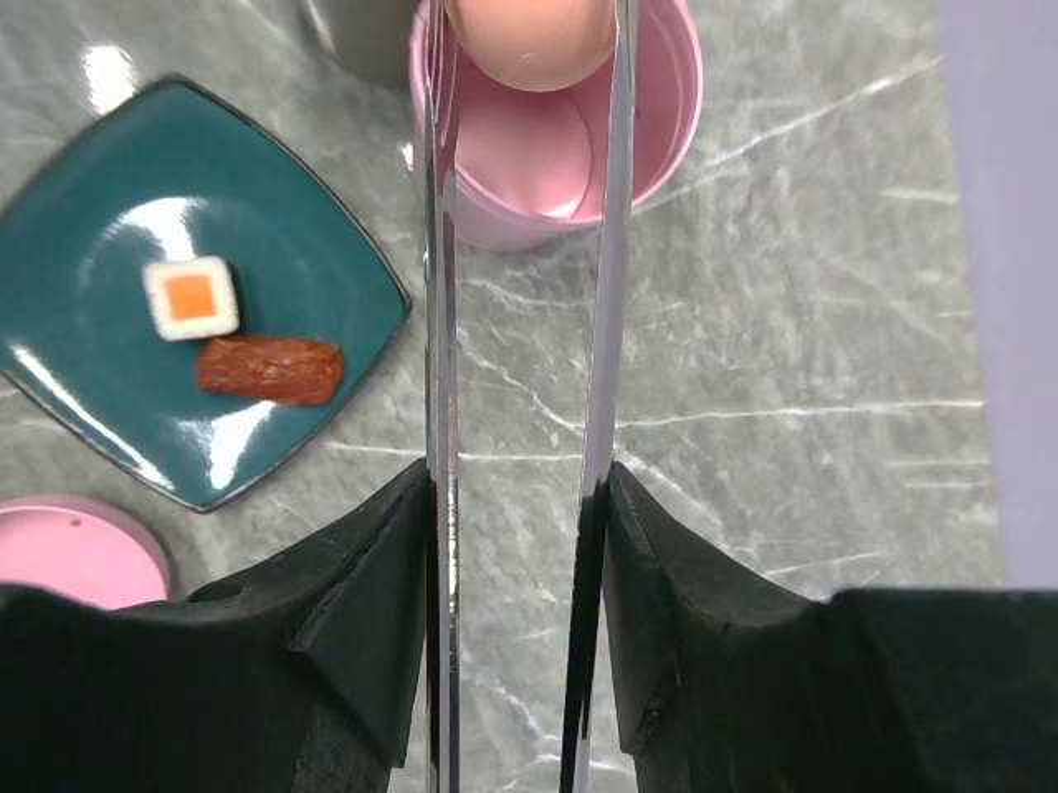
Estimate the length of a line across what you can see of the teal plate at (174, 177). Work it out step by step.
Physical size: about 18.7 cm
Opposite edges: (68, 426), (302, 163)
Apparent size = sqrt((302 - 68)^2 + (426 - 163)^2) = 352 px
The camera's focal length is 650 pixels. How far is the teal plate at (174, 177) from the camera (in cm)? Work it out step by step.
Distance from the camera = focal length * physical size / apparent size = 650 * 18.7 / 352 = 34.5 cm
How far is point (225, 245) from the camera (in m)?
0.35
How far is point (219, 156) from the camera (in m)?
0.34
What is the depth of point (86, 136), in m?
0.32
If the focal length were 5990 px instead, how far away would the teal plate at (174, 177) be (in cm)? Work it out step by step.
Distance from the camera = focal length * physical size / apparent size = 5990 * 18.7 / 352 = 318.2 cm
